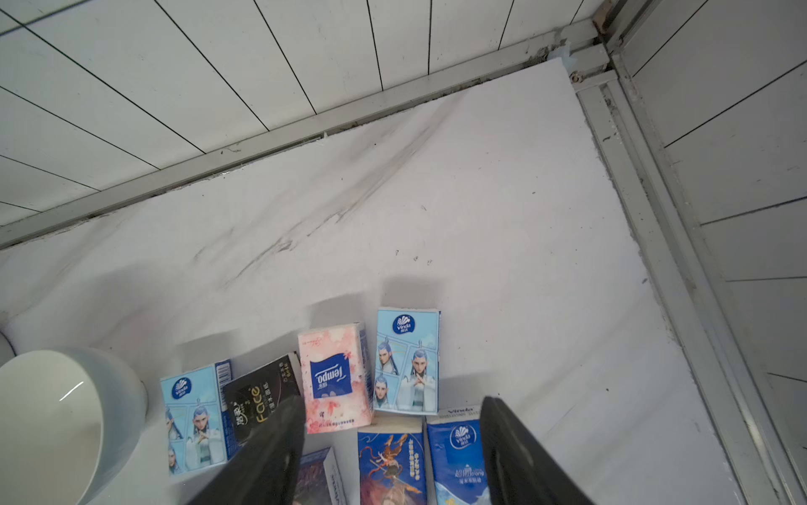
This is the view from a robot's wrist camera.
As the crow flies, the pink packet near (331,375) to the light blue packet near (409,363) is 2.5 inches.
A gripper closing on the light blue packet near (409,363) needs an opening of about 1.9 inches.
